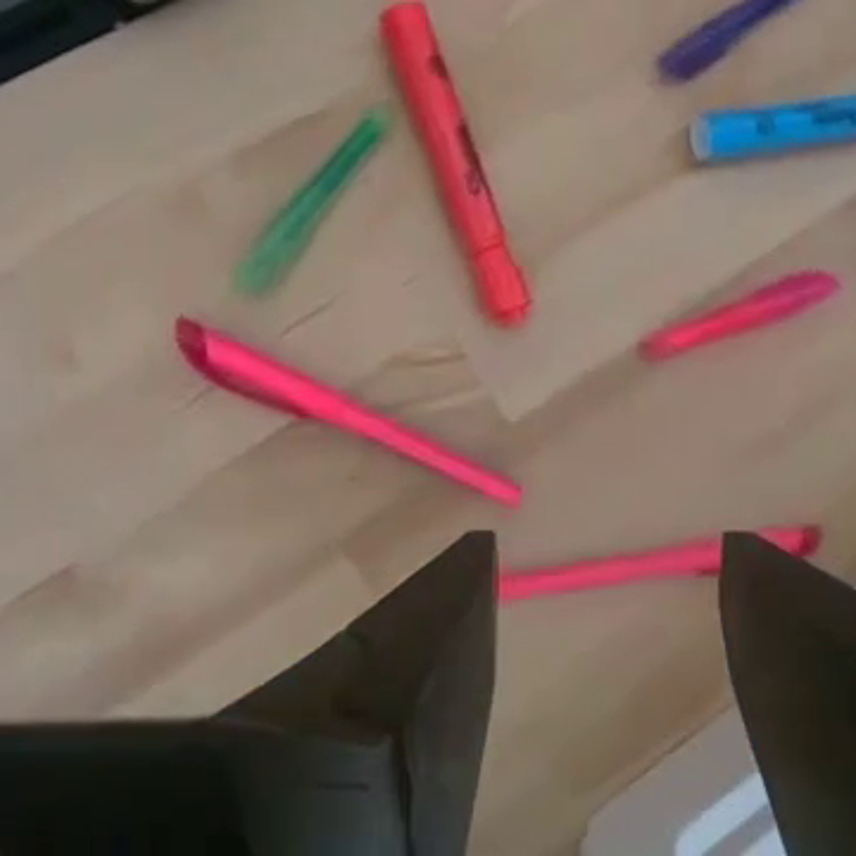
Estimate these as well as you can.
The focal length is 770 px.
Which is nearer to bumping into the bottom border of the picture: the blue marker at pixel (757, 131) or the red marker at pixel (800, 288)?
The red marker
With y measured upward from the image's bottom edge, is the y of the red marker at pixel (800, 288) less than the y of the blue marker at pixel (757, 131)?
Yes
